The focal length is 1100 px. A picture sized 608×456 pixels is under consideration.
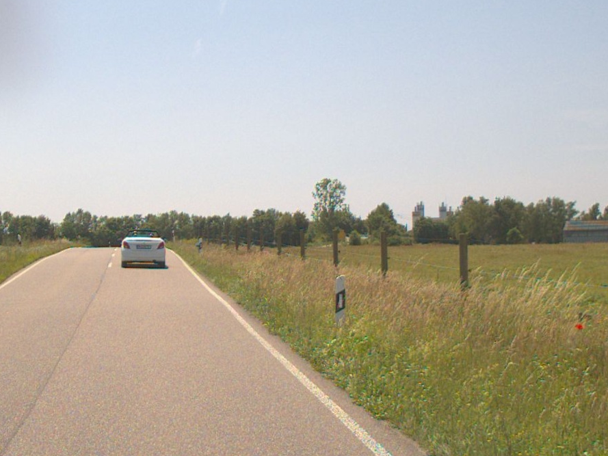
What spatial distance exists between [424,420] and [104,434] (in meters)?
2.50

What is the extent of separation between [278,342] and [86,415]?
22.5 ft

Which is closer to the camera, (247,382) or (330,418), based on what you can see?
(330,418)

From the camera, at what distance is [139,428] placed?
8.64 metres

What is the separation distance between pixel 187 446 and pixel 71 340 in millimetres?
7985

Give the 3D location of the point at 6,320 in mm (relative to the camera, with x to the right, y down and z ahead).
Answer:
(-5275, 1573, 19198)

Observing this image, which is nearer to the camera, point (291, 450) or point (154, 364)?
point (291, 450)

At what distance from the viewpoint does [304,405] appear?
32.8ft

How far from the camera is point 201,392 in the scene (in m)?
10.6

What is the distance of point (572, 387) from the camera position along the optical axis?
9.23 meters

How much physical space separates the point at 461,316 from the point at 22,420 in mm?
6829

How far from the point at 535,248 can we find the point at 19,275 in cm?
2162

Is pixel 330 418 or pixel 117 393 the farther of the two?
pixel 117 393

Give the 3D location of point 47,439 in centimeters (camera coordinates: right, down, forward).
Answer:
(-190, 150, 804)

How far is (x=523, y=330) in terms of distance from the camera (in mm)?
12508

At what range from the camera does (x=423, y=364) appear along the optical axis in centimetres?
1143

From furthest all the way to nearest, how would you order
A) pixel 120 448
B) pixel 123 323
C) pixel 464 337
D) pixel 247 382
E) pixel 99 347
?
pixel 123 323
pixel 99 347
pixel 464 337
pixel 247 382
pixel 120 448

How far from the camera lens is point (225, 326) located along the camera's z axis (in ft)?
59.3

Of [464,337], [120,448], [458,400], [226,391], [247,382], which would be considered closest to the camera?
[120,448]

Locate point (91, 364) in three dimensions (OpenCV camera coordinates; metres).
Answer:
(-2.47, 1.52, 12.67)

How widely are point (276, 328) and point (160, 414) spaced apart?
8.32 m

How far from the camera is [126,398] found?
33.2 feet

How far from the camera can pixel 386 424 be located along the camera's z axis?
9.12 metres
